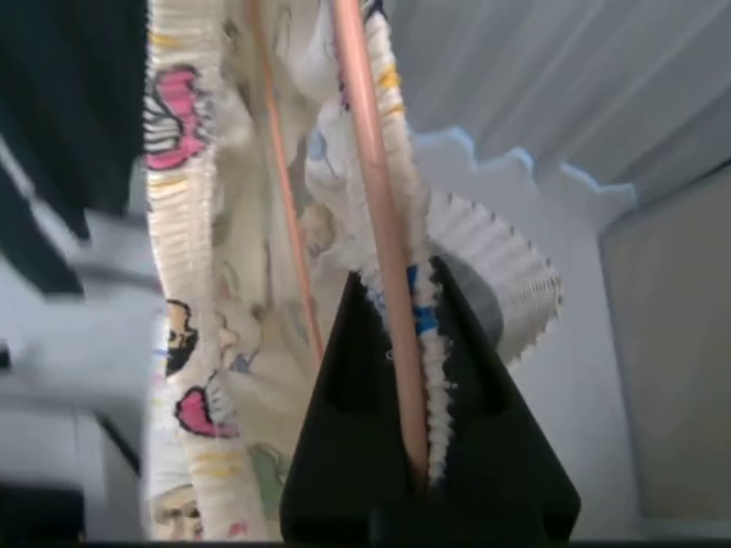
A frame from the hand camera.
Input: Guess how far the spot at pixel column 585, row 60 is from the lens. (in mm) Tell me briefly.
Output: 1174 millimeters or so.
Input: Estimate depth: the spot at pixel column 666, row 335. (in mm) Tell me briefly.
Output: The spot at pixel column 666, row 335 sits about 1233 millimeters away.
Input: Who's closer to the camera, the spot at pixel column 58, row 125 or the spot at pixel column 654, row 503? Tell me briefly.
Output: The spot at pixel column 58, row 125.
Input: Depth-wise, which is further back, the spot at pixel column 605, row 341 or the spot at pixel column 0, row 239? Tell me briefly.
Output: The spot at pixel column 605, row 341, I'd say.
